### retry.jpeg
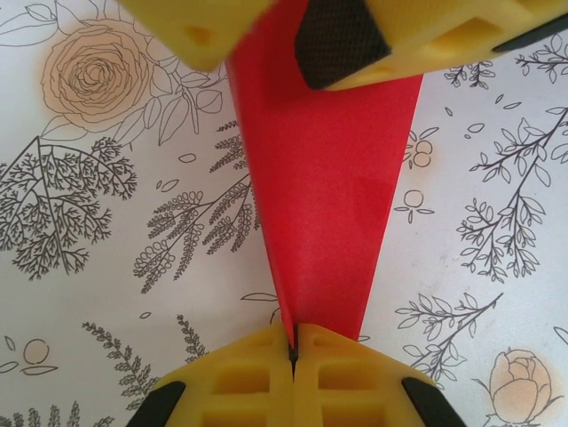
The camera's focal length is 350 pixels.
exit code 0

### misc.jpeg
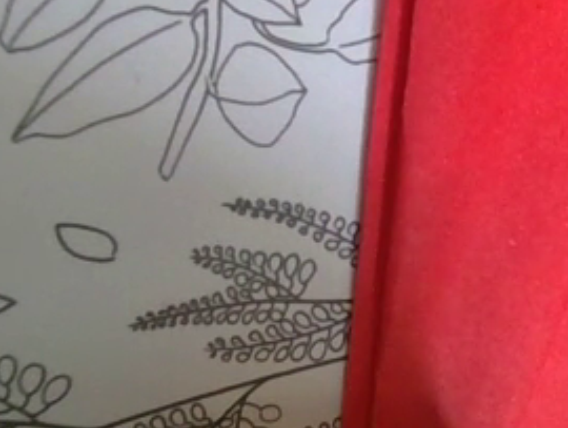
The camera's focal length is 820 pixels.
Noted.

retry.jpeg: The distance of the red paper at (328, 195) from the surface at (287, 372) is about 0.052 metres.
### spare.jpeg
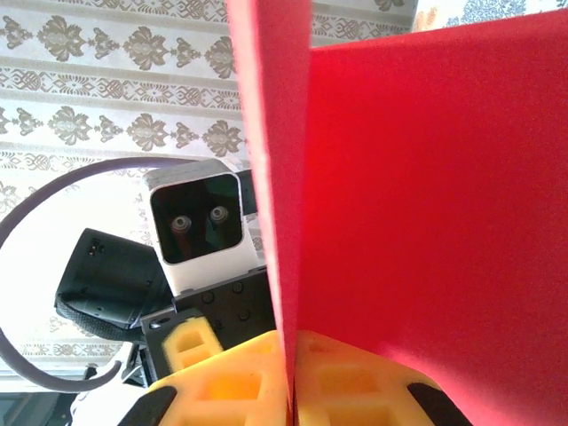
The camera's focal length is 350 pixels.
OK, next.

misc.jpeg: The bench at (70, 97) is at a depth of 0.074 metres.
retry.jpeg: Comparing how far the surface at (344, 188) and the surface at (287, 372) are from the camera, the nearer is the surface at (287, 372).
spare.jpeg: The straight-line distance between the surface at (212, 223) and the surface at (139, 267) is 0.090 metres.
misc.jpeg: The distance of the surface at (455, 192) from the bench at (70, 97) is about 0.041 metres.
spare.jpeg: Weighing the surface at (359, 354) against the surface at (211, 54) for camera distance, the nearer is the surface at (359, 354).
